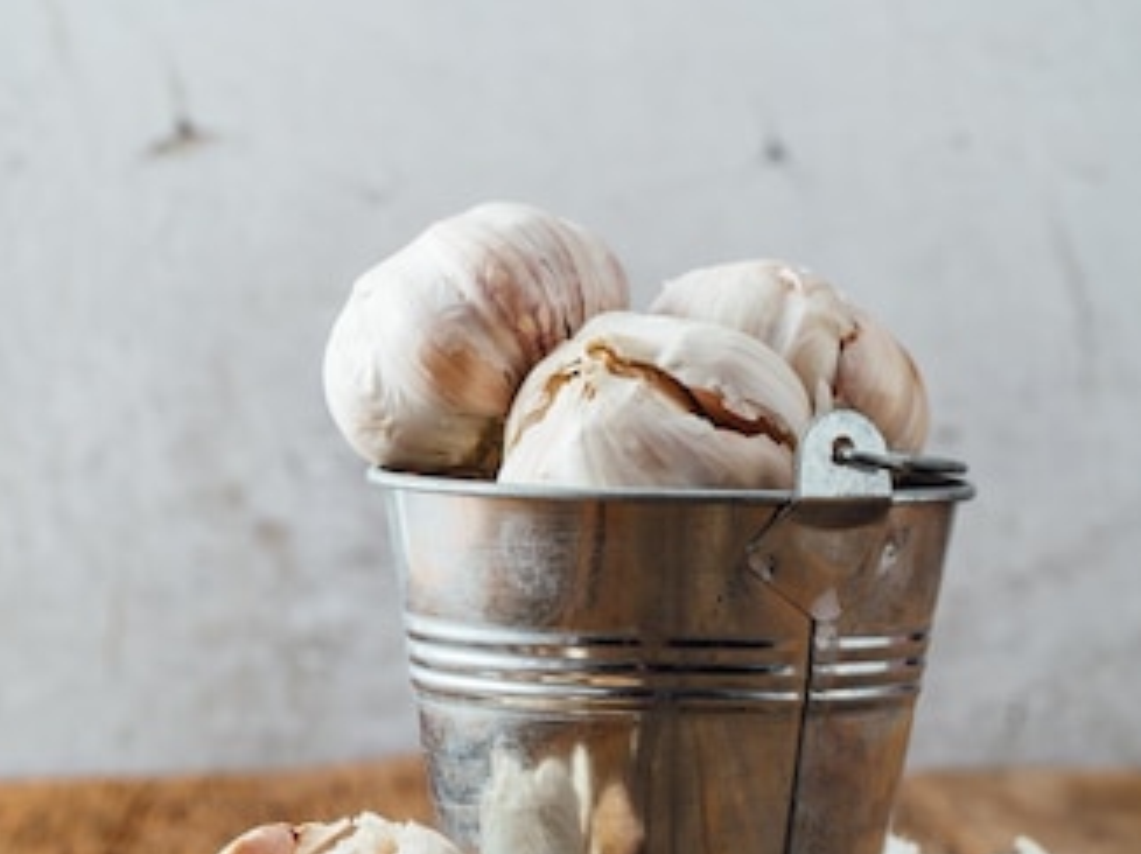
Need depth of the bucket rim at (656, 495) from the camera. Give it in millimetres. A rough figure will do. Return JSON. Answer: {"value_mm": 667}
